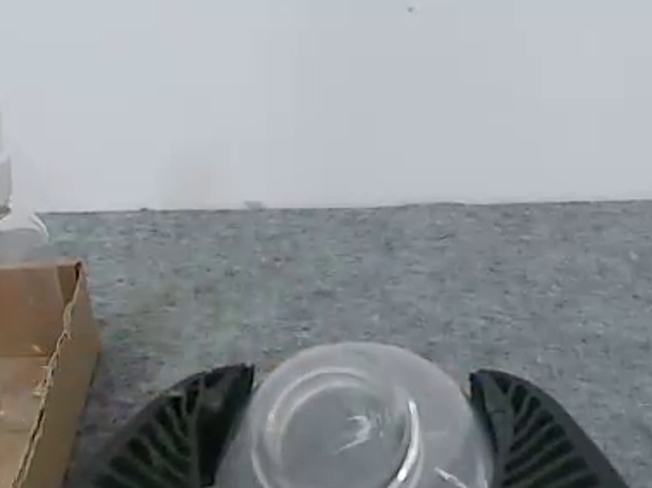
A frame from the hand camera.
[request] How far away from the viewer does pixel <649, 164> sit? Round it. Write numbers in words.
[reply] fifty-two centimetres
[request] how far away is pixel <85, 296> from the camera in this shot
Round it. Write numbers in words.
[reply] thirty-eight centimetres
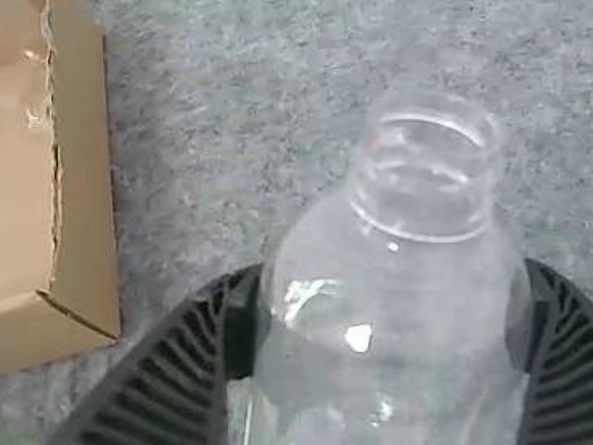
[request] How far away from the viewer does pixel <542, 224> sit? Round it. Write numbers in words.
[reply] twenty-six centimetres
[request] how far away is pixel <584, 248> from the camera in this shot
Round it. Write numbers in words.
[reply] twenty-six centimetres
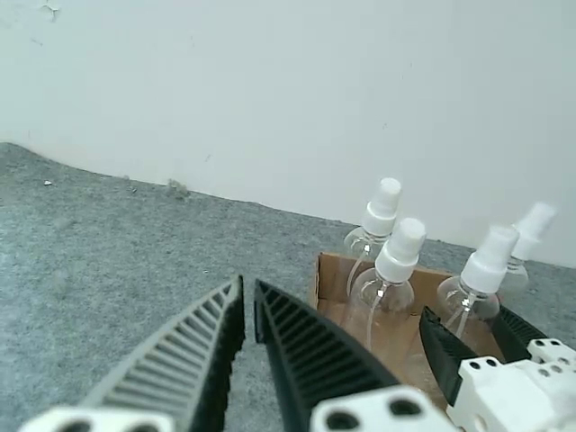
[request] How far away from the viewer does the white wall seen at <270, 89> sit? Round it. Write numbers in words.
[reply] forty-five centimetres
[request] how far away is pixel <147, 169> from the camera in this shot
Round it. Write numbers in words.
[reply] fifty-three centimetres
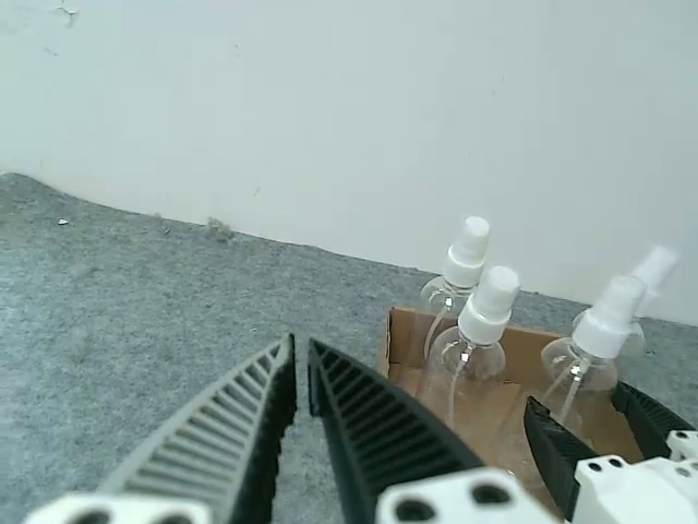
[request] How far away from the viewer does the box seen at <397, 340> sit? Round it. Write numbers in words.
[reply] thirty-eight centimetres
[request] how far away is pixel <160, 98> from the camera in this shot
Round it. Write numbers in words.
[reply] forty-eight centimetres
